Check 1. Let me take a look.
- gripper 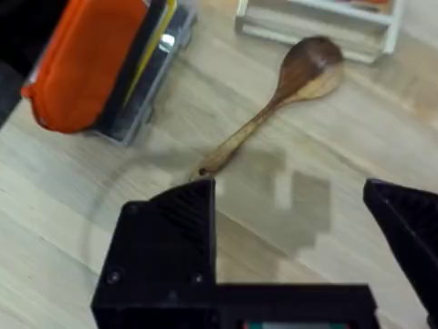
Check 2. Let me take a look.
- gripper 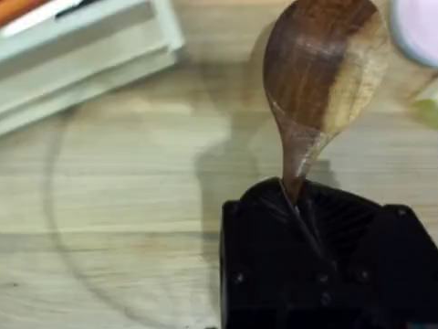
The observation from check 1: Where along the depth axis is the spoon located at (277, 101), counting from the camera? Approximately 40.8 centimeters.
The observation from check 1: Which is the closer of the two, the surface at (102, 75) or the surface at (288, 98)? The surface at (102, 75).
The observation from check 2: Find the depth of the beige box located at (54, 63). Approximately 24.0 centimeters.
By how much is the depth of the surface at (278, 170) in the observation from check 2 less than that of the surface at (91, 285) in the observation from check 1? 12.7 centimeters.
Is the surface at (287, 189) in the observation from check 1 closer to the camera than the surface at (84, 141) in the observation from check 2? No.
